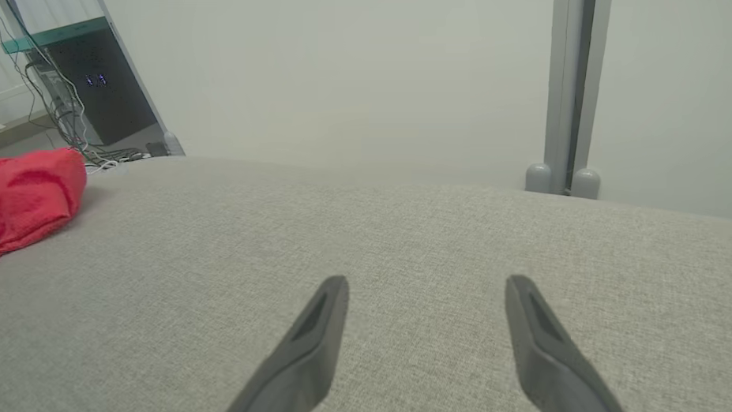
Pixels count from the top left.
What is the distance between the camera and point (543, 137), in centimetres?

It's roughly 58.4 cm from the lens.

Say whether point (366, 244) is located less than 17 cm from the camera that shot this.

No

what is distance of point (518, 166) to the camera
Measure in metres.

Depth: 0.630 m.

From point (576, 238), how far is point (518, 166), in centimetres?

Roughly 41.3 cm in a straight line.

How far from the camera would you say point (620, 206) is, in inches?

It's roughly 10.9 in from the lens.

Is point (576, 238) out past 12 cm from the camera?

Yes

